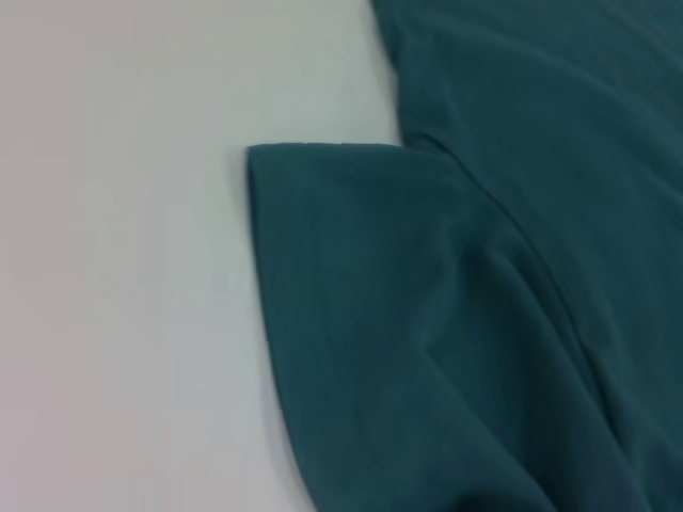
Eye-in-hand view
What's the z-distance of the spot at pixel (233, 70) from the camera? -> 27.8 centimetres
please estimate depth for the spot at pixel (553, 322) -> 24.7 centimetres
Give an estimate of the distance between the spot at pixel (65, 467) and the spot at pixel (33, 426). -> 1.5 centimetres
